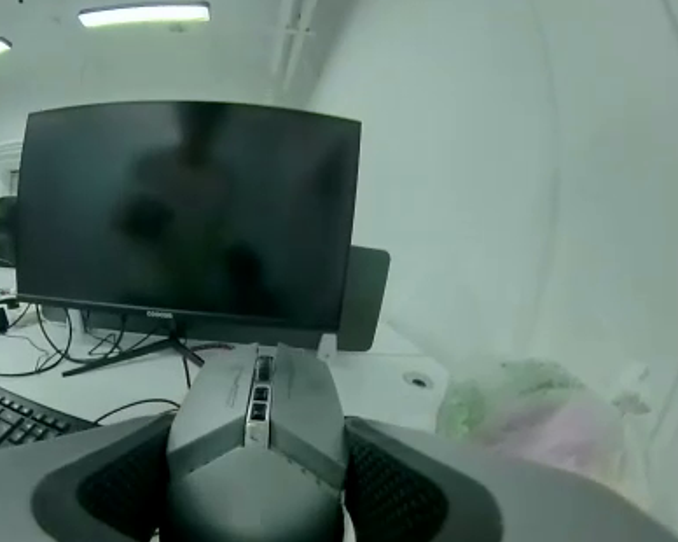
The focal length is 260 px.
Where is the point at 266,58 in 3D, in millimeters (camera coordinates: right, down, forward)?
(-684, -2514, 2622)

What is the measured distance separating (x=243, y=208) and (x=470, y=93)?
0.74m

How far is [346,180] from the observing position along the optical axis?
1.456 feet

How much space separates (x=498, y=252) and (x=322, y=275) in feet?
1.45

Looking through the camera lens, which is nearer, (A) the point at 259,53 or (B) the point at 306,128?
(B) the point at 306,128

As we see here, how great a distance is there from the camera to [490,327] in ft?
2.01

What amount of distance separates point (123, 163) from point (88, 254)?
0.543ft

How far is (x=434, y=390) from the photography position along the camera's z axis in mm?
548

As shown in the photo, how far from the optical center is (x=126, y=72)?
217.7cm

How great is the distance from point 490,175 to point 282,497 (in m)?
0.77

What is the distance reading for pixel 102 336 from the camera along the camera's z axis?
0.42 metres

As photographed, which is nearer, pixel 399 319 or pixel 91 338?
pixel 91 338

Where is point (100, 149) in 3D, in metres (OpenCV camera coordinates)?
(-0.367, -0.214, 0.299)

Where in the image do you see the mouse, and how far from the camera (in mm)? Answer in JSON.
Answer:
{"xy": [252, 499], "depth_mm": 63}

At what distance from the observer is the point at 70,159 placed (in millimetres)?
281

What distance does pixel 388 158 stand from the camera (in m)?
1.17

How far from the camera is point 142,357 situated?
0.40 metres

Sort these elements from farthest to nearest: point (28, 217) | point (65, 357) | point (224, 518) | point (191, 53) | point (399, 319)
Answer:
point (191, 53) → point (399, 319) → point (65, 357) → point (28, 217) → point (224, 518)
